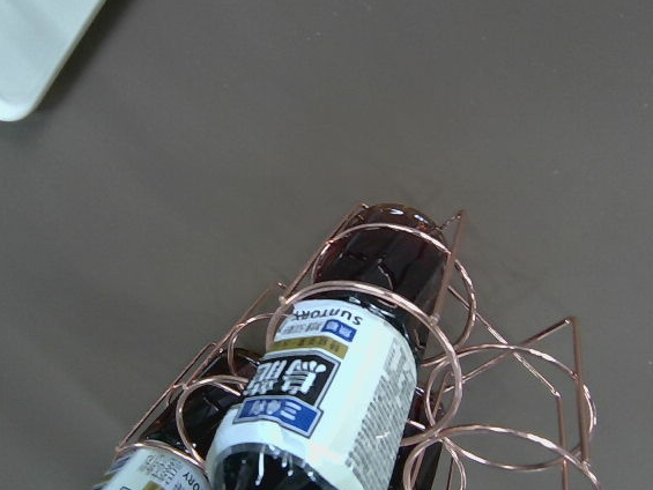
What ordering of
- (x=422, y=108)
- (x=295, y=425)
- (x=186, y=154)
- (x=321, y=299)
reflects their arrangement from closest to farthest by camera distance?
(x=295, y=425)
(x=321, y=299)
(x=422, y=108)
(x=186, y=154)

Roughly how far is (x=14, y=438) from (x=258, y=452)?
1.723 feet

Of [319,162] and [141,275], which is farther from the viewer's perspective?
[141,275]

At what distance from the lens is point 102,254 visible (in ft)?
1.348

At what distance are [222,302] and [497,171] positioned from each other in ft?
0.719

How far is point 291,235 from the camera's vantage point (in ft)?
1.179

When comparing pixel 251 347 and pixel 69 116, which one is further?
pixel 251 347

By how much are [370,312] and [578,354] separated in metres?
0.201

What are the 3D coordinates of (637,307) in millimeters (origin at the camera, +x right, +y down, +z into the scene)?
(187, 38, 322)

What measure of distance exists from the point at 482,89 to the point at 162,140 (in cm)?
20.2

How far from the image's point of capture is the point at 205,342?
0.428 meters

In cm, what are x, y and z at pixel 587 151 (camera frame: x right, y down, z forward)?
(14.0, -5.0, 28.7)

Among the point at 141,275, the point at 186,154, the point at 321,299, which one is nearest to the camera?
the point at 321,299

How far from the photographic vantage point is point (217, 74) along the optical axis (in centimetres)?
31.8

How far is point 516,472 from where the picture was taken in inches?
16.22

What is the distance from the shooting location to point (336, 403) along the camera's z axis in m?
0.180

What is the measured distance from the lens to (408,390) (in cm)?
20.7

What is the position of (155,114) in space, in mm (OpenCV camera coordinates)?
(-110, -83, 341)

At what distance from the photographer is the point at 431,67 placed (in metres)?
0.286

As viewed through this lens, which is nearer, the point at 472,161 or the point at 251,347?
the point at 472,161

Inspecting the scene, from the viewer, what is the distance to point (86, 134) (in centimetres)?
36.1

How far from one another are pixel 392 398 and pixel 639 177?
194 mm

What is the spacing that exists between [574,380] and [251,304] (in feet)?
0.751
